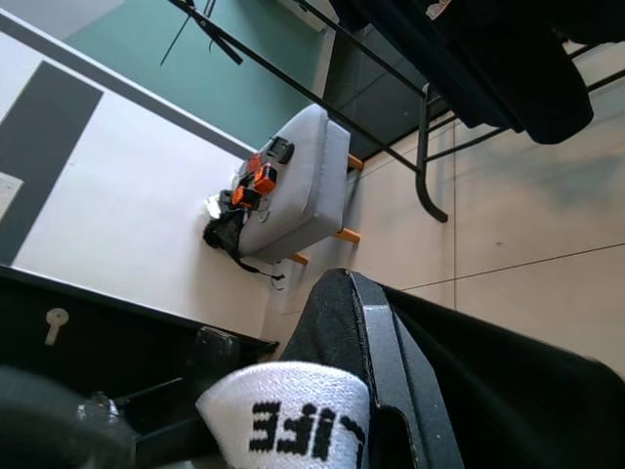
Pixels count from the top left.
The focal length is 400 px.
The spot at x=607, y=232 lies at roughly 0.81 m from the camera.
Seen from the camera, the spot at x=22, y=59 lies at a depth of 1.39 m.
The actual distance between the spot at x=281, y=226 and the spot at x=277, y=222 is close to 0.02 m.
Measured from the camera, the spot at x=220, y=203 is 1.56 m away.
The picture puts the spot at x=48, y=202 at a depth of 1.30 m.
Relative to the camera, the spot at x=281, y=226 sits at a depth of 1.32 m.
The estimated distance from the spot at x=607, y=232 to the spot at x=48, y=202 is 1.58 m.
